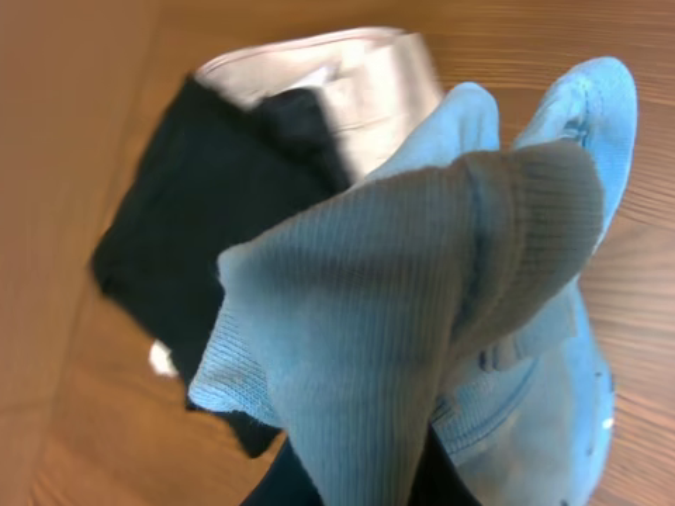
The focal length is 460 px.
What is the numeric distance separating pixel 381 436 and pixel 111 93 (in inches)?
22.46

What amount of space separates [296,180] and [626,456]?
301 millimetres

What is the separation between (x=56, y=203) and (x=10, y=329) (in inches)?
5.66

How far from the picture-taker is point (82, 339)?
559mm

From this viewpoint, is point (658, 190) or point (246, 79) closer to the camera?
point (658, 190)

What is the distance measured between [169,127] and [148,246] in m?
0.089

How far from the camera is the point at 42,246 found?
51.2 centimetres

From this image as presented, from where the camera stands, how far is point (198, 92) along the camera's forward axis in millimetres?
345

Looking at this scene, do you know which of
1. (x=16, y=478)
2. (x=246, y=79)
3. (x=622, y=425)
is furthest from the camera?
(x=16, y=478)

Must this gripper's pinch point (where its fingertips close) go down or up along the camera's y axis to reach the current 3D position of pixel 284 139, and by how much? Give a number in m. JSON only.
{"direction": "up", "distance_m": 0.113}

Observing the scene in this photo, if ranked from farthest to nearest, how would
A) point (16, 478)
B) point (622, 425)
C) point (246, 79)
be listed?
point (16, 478) → point (246, 79) → point (622, 425)

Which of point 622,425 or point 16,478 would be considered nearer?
point 622,425

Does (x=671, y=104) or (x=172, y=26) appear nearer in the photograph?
(x=671, y=104)

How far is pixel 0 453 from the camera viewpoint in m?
0.533

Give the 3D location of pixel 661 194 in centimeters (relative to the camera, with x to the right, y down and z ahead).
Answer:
(23.4, -4.2, 31.2)

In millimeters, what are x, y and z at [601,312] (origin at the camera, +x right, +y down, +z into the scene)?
(195, 44, 324)

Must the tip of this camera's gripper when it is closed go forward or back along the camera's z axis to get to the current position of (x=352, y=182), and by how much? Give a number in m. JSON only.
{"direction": "forward", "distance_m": 0.219}

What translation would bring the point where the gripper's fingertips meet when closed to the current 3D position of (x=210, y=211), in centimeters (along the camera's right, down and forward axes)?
(-9.3, -6.3, 22.9)

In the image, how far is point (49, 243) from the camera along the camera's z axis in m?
0.518

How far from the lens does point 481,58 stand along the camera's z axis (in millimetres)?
377

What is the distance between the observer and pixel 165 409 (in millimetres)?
493

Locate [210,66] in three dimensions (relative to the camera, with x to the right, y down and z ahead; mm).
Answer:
(-113, -166, 414)

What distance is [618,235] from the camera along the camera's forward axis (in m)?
0.322

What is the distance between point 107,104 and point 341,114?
0.342m

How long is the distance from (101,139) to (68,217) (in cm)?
9.5

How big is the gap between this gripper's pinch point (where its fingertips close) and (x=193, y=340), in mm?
262

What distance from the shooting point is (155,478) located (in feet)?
1.615
